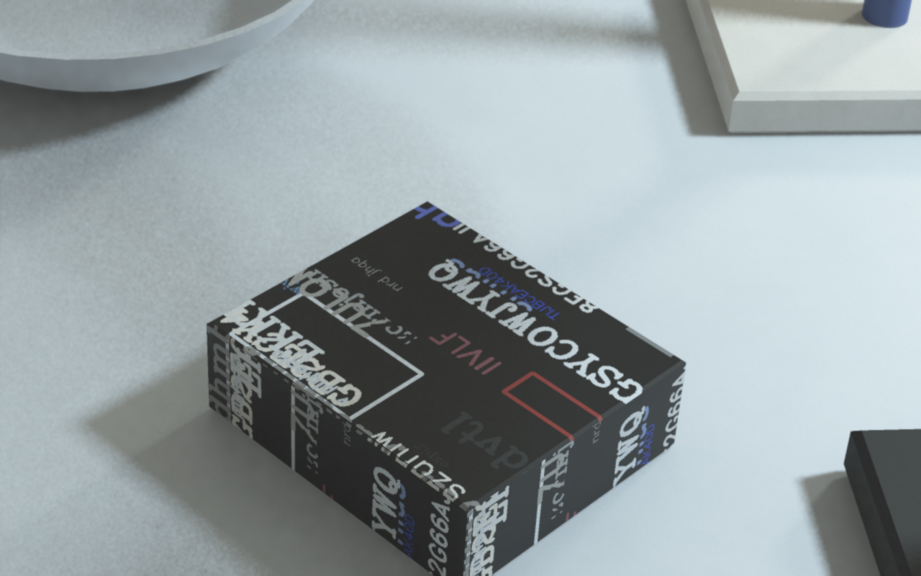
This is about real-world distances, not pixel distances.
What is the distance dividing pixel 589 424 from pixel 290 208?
0.475 feet

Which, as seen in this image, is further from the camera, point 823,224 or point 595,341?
point 823,224

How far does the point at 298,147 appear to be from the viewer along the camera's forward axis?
631 mm

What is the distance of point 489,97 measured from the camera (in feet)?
2.15

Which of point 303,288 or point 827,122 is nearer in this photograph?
point 303,288

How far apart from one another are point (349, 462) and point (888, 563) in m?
0.13

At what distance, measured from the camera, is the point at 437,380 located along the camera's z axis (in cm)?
50.8

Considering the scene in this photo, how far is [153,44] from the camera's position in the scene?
664 millimetres

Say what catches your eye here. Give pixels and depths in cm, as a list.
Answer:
- box (444,391): 50.5 cm

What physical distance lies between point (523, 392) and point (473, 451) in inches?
0.96

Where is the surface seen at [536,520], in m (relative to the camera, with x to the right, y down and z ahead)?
(0.018, 0.054, 0.500)

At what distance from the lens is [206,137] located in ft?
2.08

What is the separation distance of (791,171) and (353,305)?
167 millimetres

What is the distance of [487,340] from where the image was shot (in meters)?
0.52

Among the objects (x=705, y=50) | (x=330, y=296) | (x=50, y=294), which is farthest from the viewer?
(x=705, y=50)

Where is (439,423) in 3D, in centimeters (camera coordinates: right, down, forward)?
(-0.5, 3.1, 49.6)

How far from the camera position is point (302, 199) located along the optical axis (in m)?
0.61

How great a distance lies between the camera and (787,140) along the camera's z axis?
0.65 meters
